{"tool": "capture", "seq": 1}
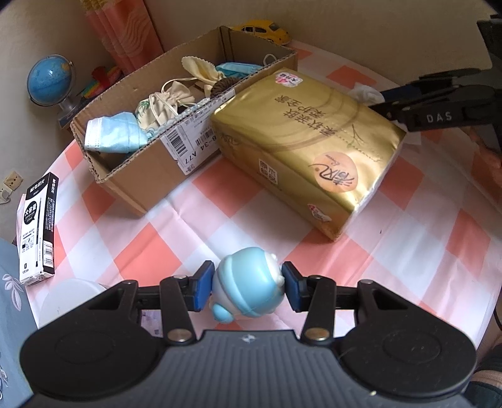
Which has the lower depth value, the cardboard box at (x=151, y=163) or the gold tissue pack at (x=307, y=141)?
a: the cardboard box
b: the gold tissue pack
b
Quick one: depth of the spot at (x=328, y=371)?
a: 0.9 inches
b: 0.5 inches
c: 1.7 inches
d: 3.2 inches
c
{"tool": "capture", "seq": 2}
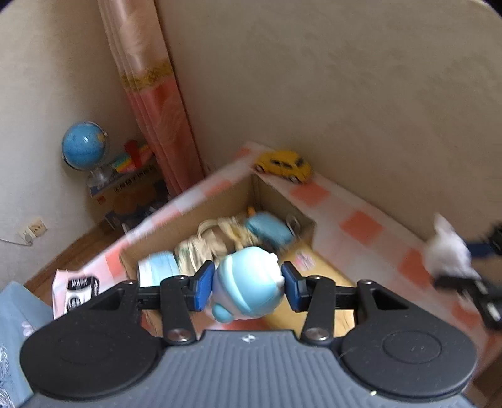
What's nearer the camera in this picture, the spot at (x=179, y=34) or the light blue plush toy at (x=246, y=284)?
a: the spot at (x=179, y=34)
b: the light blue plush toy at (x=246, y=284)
b
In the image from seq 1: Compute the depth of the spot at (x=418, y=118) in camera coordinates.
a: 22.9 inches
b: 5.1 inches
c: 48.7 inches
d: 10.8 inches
b
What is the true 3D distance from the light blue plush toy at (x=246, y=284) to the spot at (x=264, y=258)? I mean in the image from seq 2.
0.7 inches
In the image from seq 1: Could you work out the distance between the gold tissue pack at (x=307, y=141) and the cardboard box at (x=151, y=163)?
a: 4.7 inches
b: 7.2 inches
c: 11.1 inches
a
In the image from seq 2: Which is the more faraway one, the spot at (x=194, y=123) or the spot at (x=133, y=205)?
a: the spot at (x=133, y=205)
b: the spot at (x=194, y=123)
a
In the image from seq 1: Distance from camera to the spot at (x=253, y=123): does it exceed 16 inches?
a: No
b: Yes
a
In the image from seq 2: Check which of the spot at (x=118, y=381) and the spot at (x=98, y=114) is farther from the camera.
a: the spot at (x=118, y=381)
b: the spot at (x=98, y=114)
b
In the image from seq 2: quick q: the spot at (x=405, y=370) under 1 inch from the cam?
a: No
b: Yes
a
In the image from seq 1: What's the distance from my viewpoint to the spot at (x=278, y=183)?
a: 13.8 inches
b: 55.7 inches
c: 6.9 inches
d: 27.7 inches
c
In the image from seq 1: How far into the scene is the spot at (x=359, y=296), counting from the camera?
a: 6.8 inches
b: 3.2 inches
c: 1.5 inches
b
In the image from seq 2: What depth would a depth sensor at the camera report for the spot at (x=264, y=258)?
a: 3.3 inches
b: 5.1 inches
b
